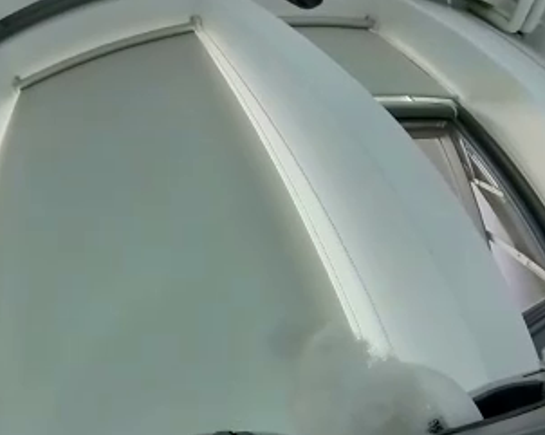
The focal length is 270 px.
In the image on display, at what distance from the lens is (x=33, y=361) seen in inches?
12.23

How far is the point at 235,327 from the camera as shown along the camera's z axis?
1.263ft

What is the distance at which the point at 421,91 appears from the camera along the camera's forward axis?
0.954 metres

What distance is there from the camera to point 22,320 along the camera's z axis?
0.352 metres

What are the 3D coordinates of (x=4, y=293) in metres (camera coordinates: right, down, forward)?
(-0.534, 0.115, 0.378)

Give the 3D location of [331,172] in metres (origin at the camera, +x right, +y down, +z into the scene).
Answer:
(0.089, -0.070, 0.435)

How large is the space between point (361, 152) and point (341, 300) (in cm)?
22.4

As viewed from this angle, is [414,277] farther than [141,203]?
No

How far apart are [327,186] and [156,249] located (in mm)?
308

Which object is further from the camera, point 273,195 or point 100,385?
point 273,195

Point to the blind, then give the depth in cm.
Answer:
(121, 259), 44.0 cm

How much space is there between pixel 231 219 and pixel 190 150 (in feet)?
0.705

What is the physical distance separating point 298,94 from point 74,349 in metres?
0.577

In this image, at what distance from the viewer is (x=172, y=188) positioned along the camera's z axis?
541 mm

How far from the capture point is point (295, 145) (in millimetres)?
526

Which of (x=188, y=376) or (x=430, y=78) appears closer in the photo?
(x=188, y=376)

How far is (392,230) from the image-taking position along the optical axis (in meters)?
0.330

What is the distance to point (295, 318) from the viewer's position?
404mm
